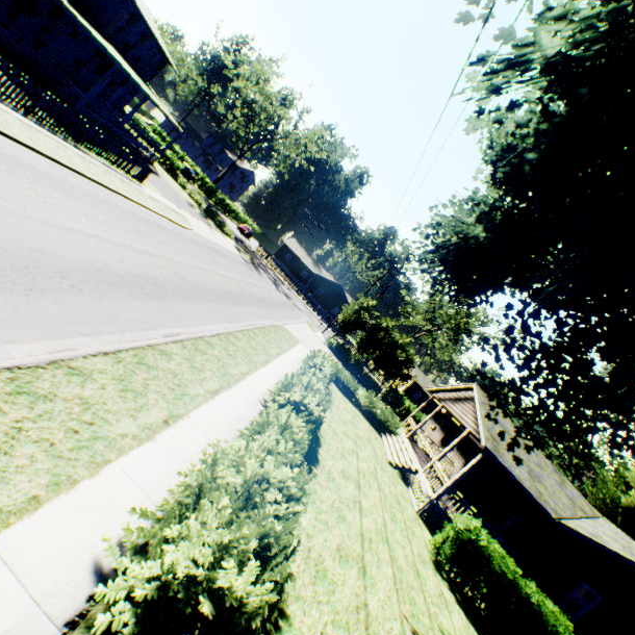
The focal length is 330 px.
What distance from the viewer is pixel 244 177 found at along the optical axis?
78646mm

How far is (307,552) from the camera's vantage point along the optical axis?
23.5 ft

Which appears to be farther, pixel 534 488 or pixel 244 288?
pixel 244 288

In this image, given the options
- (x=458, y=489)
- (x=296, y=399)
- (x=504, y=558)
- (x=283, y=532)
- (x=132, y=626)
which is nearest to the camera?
(x=132, y=626)

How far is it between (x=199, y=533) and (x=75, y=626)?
1270 millimetres

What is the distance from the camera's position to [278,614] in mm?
4605

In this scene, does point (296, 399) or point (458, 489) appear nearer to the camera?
point (296, 399)

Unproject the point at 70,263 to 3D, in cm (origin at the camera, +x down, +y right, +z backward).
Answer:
(-132, -603, -822)

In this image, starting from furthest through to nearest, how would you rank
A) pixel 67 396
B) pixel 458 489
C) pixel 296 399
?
pixel 458 489 > pixel 296 399 > pixel 67 396

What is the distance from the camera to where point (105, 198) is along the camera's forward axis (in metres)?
14.1

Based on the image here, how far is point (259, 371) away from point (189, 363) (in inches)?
164

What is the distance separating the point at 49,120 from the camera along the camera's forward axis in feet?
48.6

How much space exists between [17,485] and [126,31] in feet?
110

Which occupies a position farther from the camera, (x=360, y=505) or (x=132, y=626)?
(x=360, y=505)

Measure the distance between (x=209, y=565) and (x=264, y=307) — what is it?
20553 mm

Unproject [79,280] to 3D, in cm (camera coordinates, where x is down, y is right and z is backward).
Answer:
(-89, -565, -802)

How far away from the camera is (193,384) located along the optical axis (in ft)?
27.3

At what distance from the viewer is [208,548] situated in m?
3.87

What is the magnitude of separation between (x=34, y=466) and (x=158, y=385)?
10.3 feet

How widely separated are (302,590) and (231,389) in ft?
16.9

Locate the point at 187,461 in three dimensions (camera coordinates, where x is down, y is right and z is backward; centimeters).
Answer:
(265, -238, -622)

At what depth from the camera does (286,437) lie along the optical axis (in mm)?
8118

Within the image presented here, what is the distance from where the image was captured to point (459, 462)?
25.0 meters
